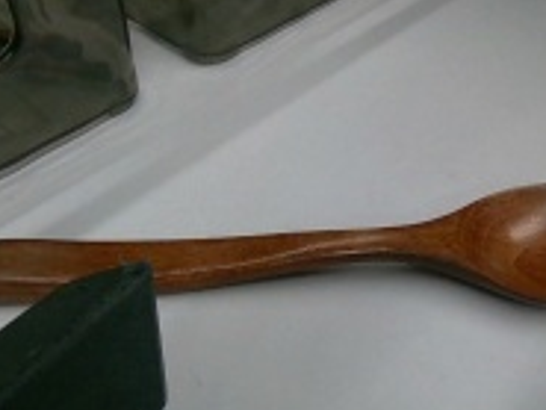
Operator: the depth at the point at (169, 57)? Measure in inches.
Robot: 9.3 in.
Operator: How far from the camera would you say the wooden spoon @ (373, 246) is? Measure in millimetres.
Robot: 162 mm.
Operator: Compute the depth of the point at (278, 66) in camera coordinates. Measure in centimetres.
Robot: The camera is 23.3 cm from the point at (278, 66).
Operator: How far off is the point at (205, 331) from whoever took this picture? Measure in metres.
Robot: 0.159 m.
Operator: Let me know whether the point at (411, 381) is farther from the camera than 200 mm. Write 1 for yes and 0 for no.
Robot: 0
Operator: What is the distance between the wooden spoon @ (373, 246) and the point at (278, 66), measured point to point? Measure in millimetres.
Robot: About 96 mm apart.
